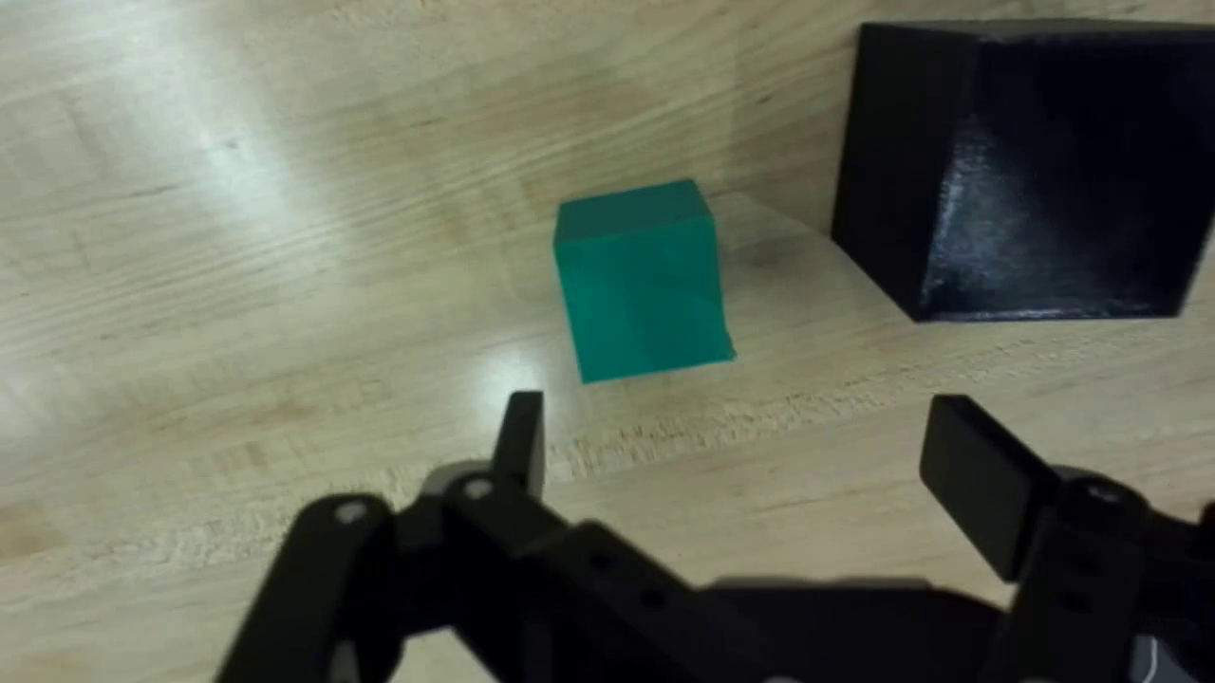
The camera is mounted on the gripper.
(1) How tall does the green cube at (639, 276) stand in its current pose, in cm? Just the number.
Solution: 4.7
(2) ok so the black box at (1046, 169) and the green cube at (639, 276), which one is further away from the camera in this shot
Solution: green cube
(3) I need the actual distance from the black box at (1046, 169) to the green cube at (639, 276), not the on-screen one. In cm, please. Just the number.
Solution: 9.8
